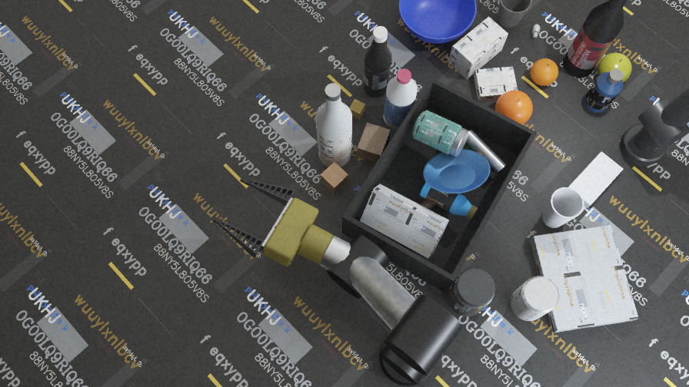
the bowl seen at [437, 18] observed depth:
5.5ft
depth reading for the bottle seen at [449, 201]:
4.7ft
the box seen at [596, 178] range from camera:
5.0ft
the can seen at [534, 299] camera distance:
4.4ft
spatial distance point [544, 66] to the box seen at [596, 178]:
0.9ft
